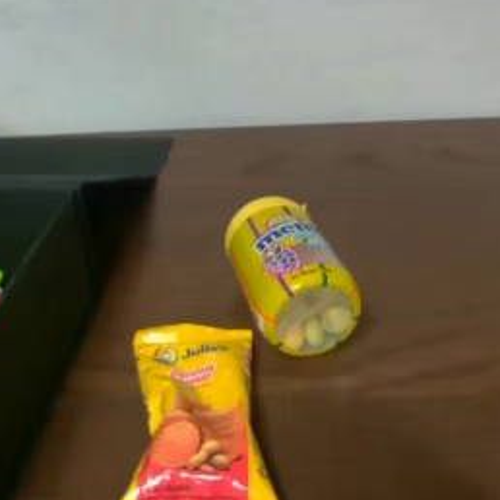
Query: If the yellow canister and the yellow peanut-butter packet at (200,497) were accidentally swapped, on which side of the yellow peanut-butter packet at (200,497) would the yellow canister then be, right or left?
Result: left
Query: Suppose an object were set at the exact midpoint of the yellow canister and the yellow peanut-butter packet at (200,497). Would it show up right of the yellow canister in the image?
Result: no
